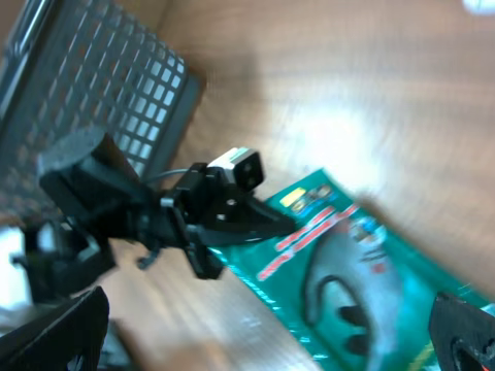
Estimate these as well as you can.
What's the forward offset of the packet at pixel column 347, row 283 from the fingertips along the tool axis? About 14.5 centimetres
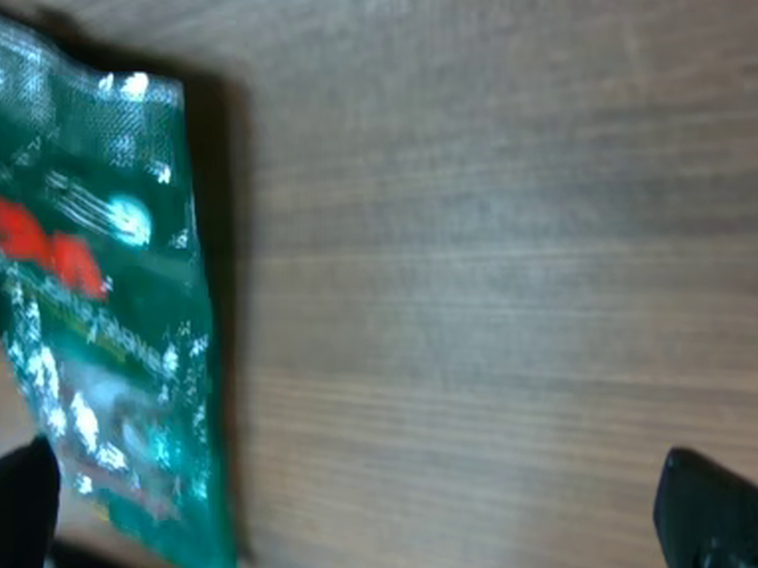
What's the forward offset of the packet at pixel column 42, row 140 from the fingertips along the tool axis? About 10.9 centimetres
